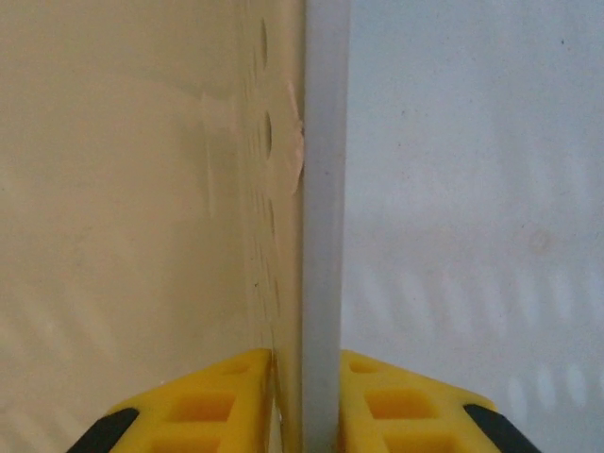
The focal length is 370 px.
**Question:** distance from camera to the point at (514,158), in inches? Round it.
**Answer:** Estimated at 5 in.

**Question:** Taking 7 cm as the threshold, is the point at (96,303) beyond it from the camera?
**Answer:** yep

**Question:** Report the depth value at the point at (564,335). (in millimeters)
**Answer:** It's 154 mm away.

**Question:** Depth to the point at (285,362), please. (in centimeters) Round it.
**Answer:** That's 7 cm.

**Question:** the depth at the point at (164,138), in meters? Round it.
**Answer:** 0.12 m or so.

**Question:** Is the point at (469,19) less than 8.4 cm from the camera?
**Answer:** nope

